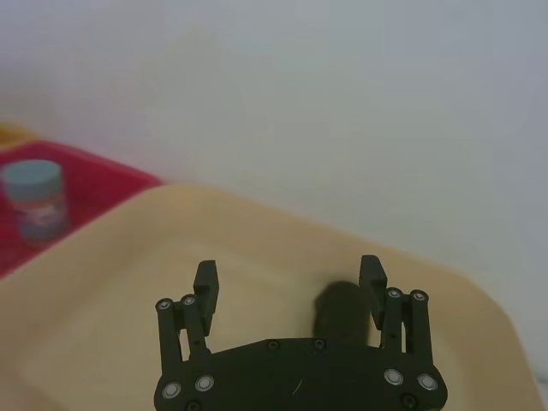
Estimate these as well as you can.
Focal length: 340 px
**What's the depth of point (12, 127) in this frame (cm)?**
roughly 42.2 centimetres

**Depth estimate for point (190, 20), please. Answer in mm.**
roughly 297 millimetres

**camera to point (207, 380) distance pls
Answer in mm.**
roughly 104 millimetres

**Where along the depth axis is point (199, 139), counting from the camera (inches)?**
roughly 13.9 inches

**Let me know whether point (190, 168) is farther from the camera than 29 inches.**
no

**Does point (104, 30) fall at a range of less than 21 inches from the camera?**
yes

